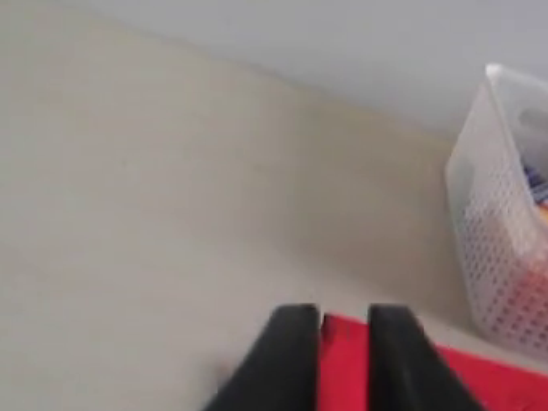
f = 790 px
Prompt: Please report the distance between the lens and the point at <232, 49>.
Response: 60.7 centimeters

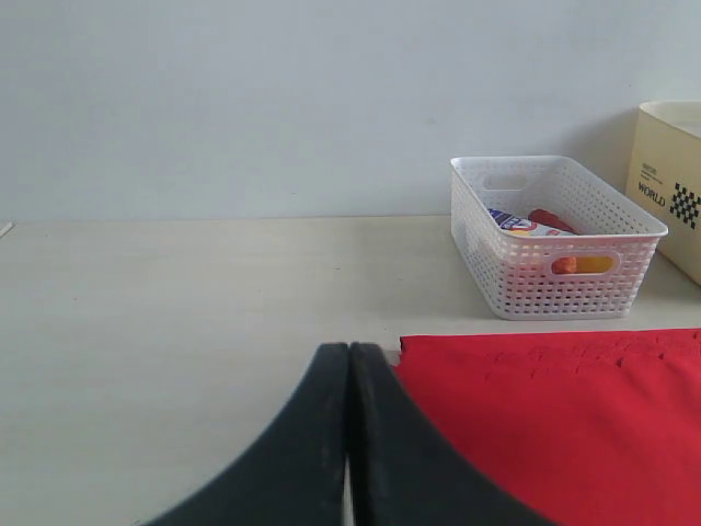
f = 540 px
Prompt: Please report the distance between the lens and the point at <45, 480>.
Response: 33.7 centimeters

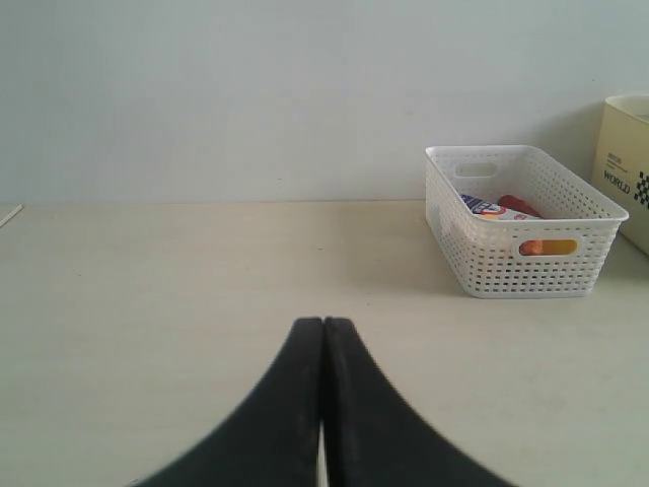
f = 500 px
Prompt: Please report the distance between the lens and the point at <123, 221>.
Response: 62.9 centimeters

